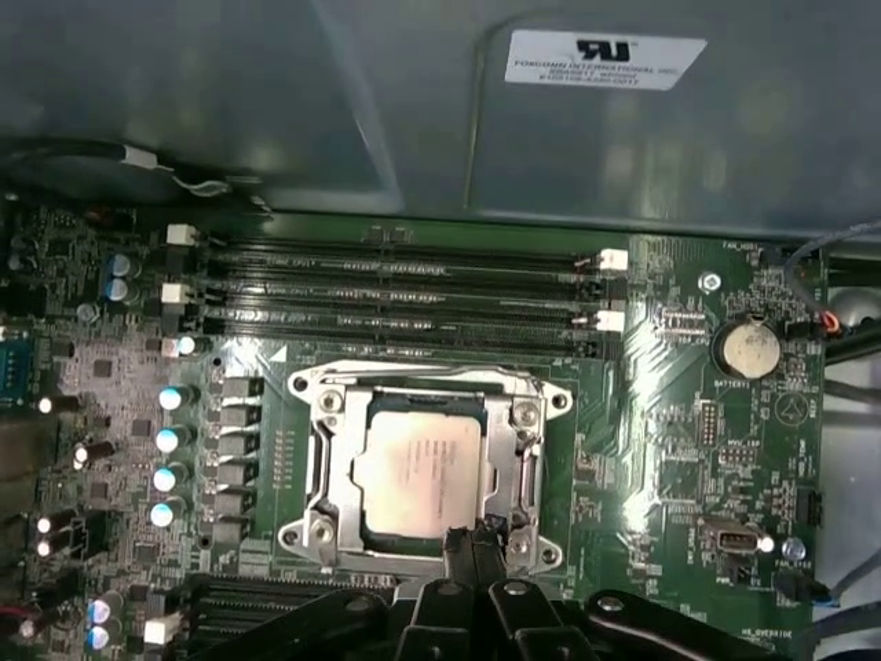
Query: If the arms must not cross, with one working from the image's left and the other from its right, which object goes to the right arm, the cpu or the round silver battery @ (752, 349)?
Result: the round silver battery
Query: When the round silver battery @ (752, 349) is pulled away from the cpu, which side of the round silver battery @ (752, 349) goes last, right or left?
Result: left
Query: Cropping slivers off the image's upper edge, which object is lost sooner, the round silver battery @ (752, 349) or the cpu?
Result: the round silver battery
